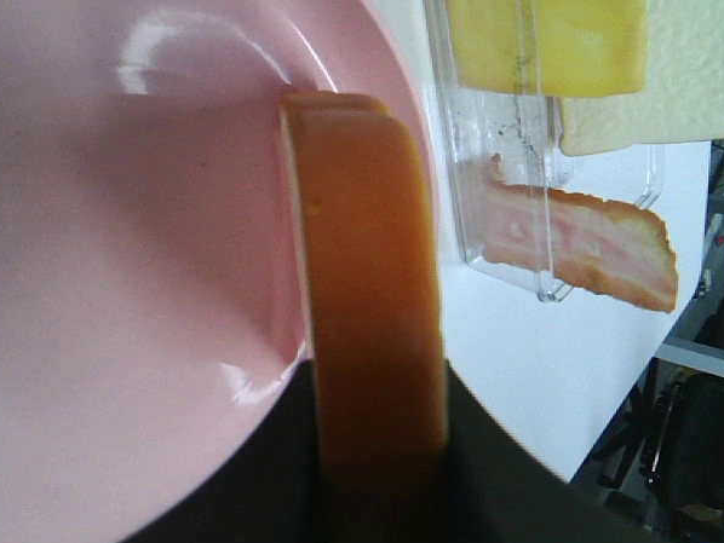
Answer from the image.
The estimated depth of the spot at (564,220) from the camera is 9.7in.
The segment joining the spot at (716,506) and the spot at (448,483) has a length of 110.9in.
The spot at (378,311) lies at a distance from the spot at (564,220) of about 7.3in.
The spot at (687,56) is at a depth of 11.3in.
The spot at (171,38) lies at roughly 6.5in from the camera.
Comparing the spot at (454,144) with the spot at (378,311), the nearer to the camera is the spot at (378,311).
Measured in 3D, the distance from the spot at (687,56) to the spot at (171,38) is 9.7in.
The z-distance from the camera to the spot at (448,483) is 3.4in.
